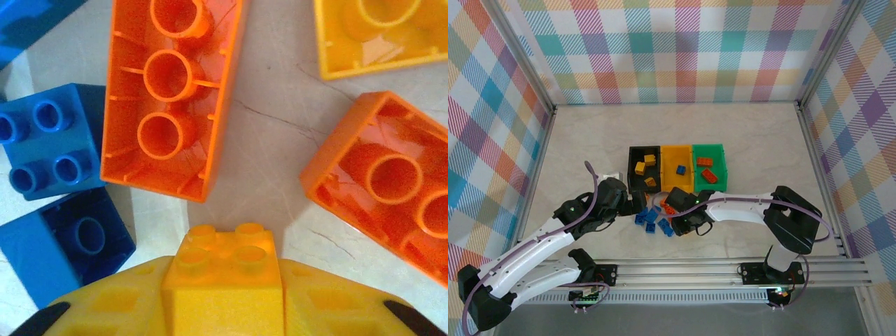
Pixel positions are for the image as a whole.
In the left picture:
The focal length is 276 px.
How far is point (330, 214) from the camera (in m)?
0.094
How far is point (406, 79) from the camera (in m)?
0.081
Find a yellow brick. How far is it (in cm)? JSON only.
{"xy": [222, 270], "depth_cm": 7.3}
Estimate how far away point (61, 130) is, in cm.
7.8
